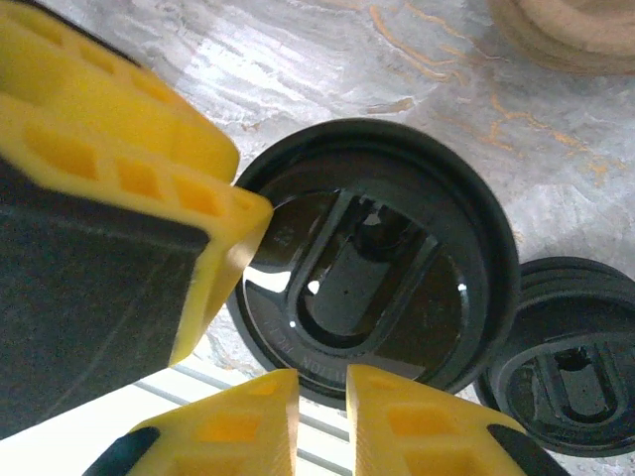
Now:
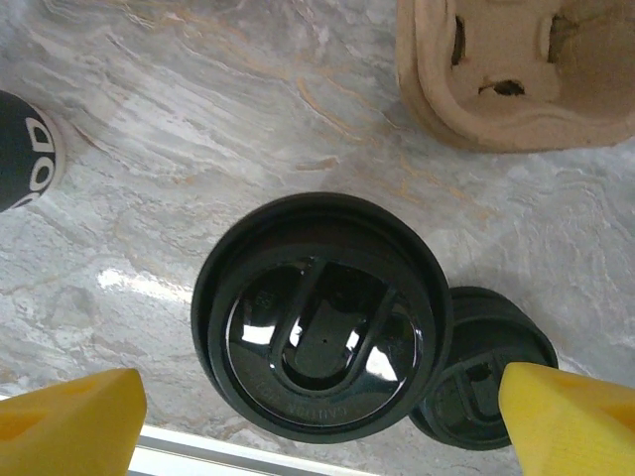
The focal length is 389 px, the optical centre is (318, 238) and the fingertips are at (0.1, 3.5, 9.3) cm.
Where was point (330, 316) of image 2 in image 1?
[354, 263]
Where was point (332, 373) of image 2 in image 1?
[353, 332]
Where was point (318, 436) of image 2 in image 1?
[333, 400]
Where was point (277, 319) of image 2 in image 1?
[295, 261]
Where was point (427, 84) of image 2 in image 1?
out of view
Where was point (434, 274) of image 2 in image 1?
[496, 226]
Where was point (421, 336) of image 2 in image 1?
[467, 304]
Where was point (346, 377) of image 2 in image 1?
[369, 339]
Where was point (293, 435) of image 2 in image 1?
[308, 394]
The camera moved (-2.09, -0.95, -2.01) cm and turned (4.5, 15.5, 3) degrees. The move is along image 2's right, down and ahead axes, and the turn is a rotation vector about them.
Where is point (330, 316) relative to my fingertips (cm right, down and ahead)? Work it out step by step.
Match in image 1: (354, 263)
Lens distortion: small
Without the rotation = (354, 263) rotated by (-4.5, -15.5, -3) degrees = (250, 295)
Shift in x = 250 - 330 = -80 px
Pixels from centre = 250 - 318 = -68 px
Depth = (focal length × move right - pixels from centre × move ahead) / shift = (389 × (-2.09) - (-68) × (-2.01)) / (-80) = (-813.01 - 136.68) / (-80) = -949.69 / (-80) = 11.9 cm
Right of the camera = (x - centre x) × depth / focal length = (330 - 318) × 11.9 / 389 = 0.4 cm
Down from the camera = (y - centre y) × depth / focal length = (316 - 238) × 11.9 / 389 = 2.4 cm
Offset = (right, down, depth) - fingertips = (0.4, 2.4, 11.9) - (0.1, 3.5, 9.3) = (0.3, -1.1, 2.6) cm
Would closing now pinch that exact spot? no
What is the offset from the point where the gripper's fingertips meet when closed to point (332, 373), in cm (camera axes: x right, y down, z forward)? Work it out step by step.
Match in image 1: (353, 332)
Lens distortion: small
Without the rotation = (353, 332) rotated by (-4.5, -15.5, -3) degrees = (252, 367)
Shift in x = 252 - 332 = -80 px
Pixels from centre = 252 - 318 = -66 px
Depth = (focal length × move right - pixels from centre × move ahead) / shift = (389 × (-2.09) - (-66) × (-2.01)) / (-80) = (-813.01 - 132.66) / (-80) = -945.67 / (-80) = 11.8 cm
Right of the camera = (x - centre x) × depth / focal length = (332 - 318) × 11.8 / 389 = 0.4 cm
Down from the camera = (y - centre y) × depth / focal length = (373 - 238) × 11.8 / 389 = 4.1 cm
Offset = (right, down, depth) - fingertips = (0.4, 4.1, 11.8) - (0.1, 3.5, 9.3) = (0.3, 0.6, 2.5) cm
Would closing now pinch that exact spot? no
